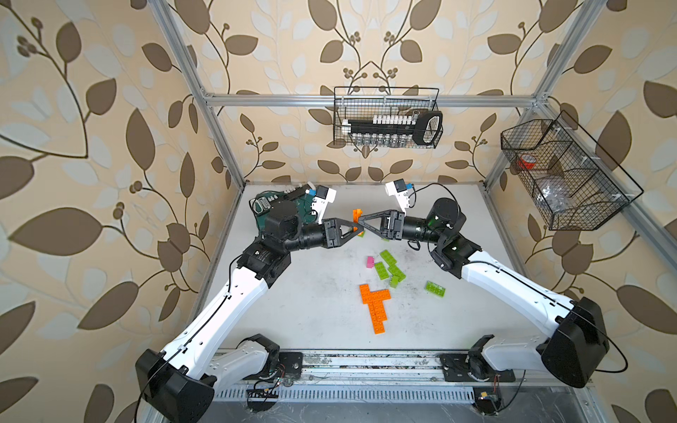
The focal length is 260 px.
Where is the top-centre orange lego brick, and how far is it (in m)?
(376, 296), 0.874 m
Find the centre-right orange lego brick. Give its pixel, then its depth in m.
(380, 313), 0.845 m
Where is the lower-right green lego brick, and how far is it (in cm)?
(436, 289), 90.4 cm
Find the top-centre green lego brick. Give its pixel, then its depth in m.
(386, 255), 0.993 m
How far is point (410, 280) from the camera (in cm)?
92.9
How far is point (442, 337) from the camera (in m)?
0.820
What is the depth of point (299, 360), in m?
0.760
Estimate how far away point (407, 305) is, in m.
0.874
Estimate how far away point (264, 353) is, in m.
0.632
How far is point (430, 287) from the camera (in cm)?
91.2
